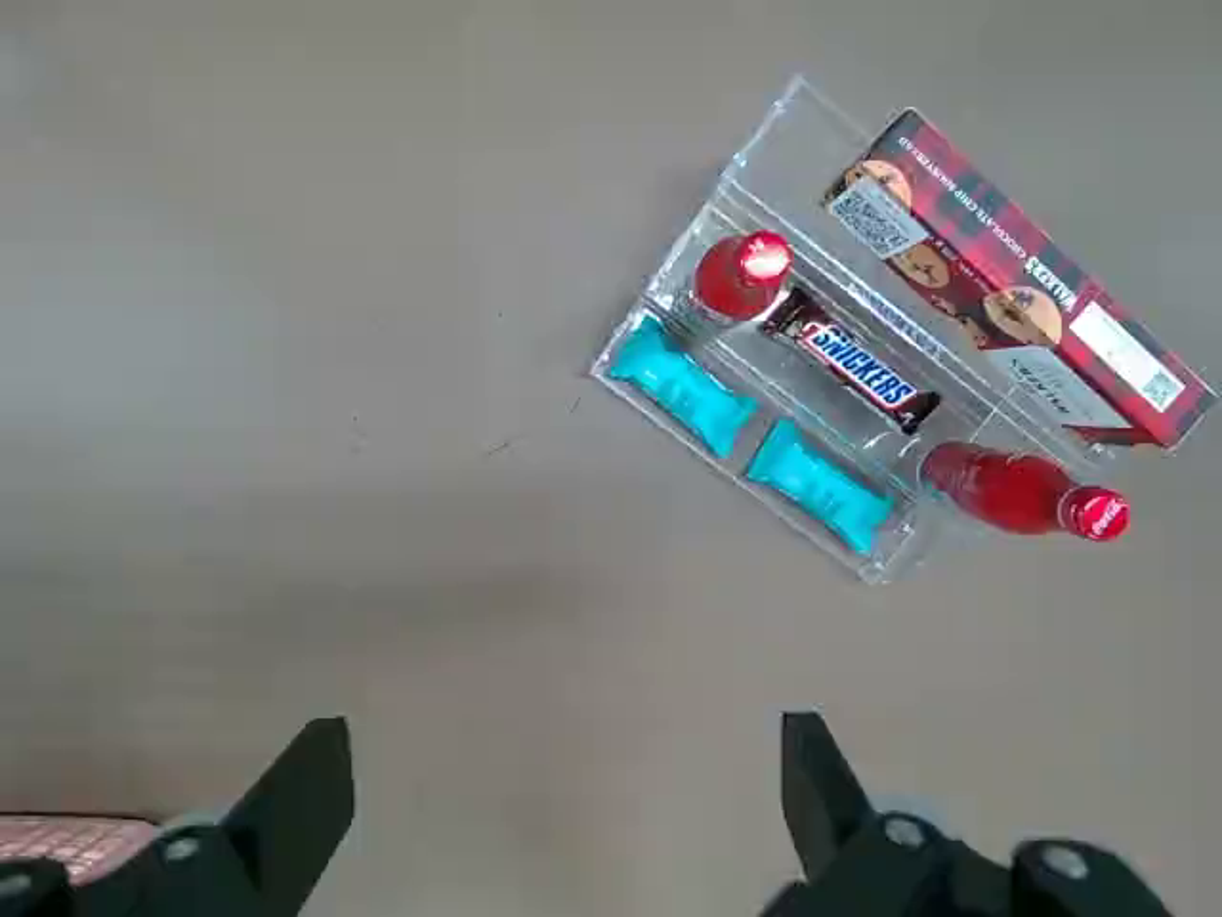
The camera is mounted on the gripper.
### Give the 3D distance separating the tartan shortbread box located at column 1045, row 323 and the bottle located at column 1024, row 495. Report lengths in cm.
Somewhere around 10.2cm.

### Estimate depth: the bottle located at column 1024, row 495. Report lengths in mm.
I'd say 436mm.

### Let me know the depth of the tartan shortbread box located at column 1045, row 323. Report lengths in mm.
Depth: 399mm.

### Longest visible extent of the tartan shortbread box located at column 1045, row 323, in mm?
Probably 233mm.

